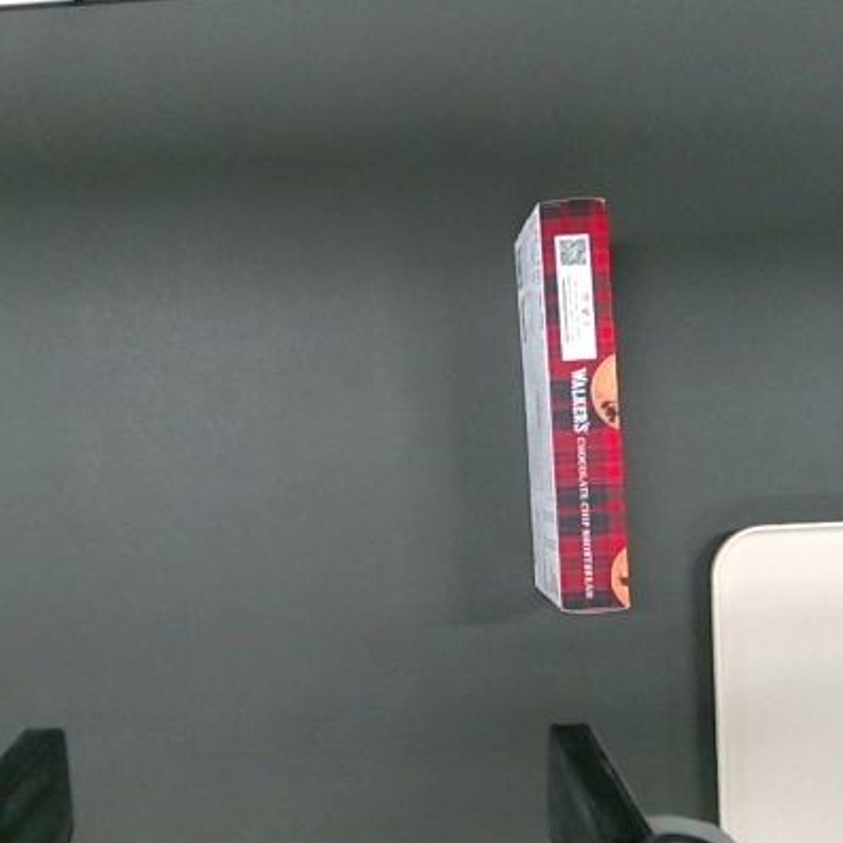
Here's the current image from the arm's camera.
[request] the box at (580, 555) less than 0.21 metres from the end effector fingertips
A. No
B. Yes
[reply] A.
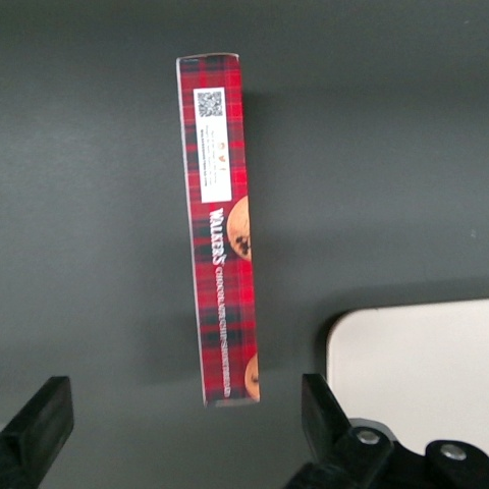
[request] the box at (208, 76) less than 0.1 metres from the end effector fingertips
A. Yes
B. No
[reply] B.
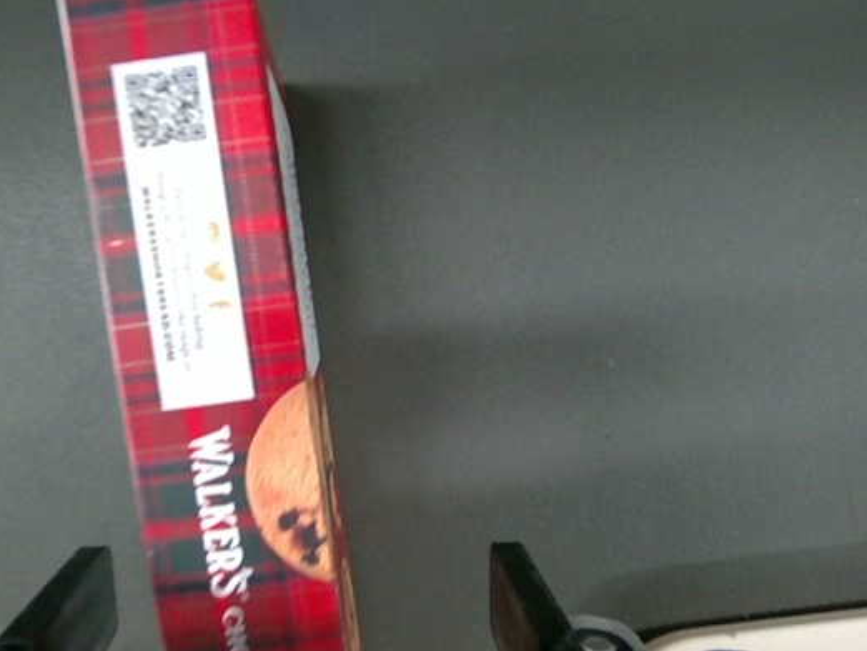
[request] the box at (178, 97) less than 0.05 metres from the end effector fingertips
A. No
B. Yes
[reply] A.
